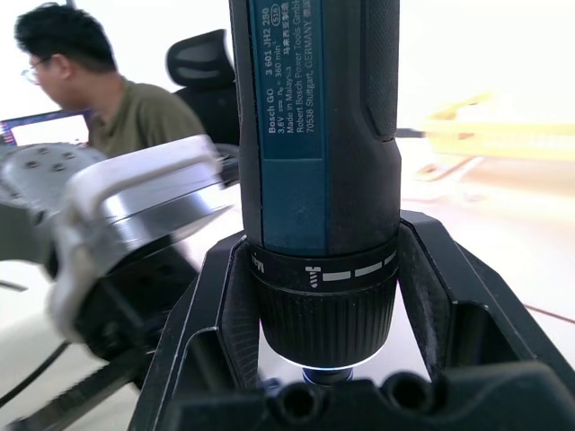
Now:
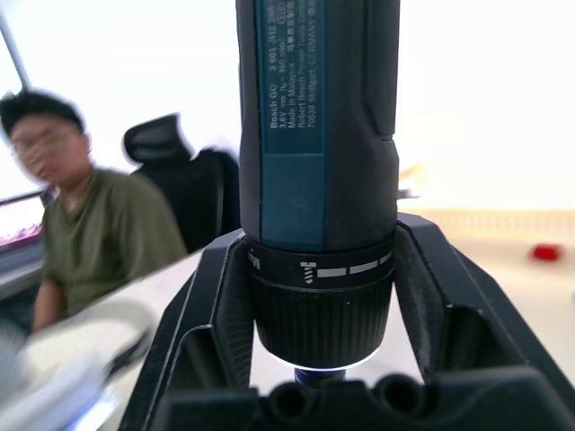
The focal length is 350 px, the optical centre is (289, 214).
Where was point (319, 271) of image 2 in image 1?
moved
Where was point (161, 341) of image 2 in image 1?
on the gripper
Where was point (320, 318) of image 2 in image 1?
on the gripper
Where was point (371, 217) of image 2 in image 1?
on the gripper
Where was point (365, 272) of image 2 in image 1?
on the gripper
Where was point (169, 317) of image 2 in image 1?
on the gripper
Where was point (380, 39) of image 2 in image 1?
on the gripper
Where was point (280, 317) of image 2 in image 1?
on the gripper
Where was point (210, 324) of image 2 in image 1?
on the gripper
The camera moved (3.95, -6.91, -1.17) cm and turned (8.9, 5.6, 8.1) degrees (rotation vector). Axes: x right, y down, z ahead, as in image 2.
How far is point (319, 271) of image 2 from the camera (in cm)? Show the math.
Match in image 1: it moved, so can't triangulate
Depth ≈ 7.6 cm
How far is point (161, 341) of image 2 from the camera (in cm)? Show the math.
Match in image 1: it moves with the camera, so can't triangulate
Depth ≈ 6.2 cm
